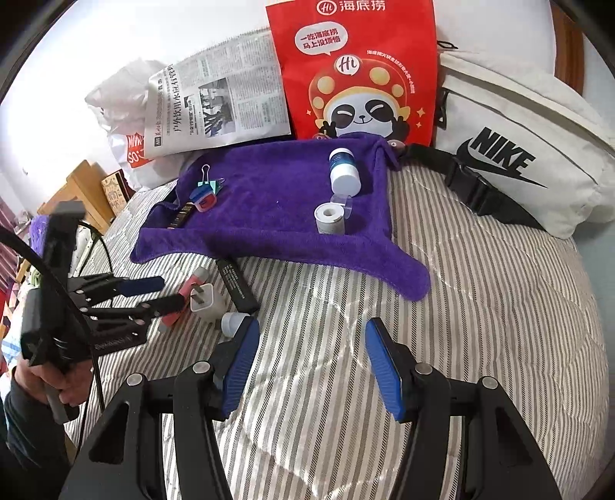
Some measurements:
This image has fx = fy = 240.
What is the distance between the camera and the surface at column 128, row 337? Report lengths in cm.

13.2 cm

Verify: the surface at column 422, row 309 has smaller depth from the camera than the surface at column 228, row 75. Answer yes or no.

Yes

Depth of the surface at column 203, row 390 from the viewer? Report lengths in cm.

6.2 cm

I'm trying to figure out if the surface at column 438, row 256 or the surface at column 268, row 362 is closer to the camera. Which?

The surface at column 268, row 362

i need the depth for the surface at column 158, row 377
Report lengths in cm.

18.5 cm

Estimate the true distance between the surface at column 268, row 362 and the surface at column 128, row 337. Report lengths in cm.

11.9 cm

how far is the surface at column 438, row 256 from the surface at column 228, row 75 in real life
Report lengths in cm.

40.2 cm

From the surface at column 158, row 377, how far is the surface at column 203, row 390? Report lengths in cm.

19.1 cm

